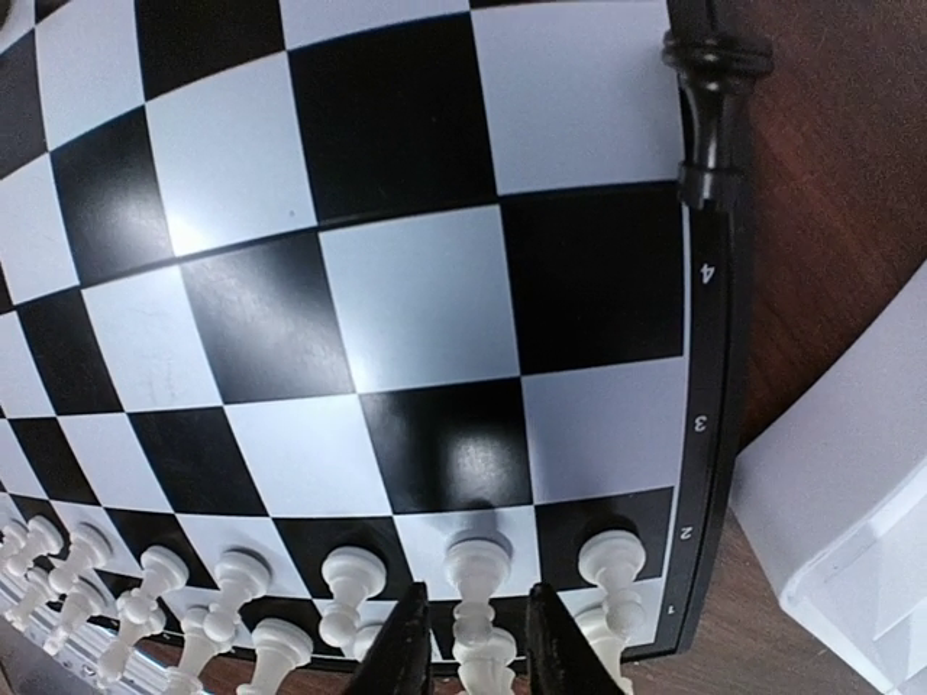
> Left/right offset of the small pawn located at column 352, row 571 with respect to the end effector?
Left by 3 centimeters.
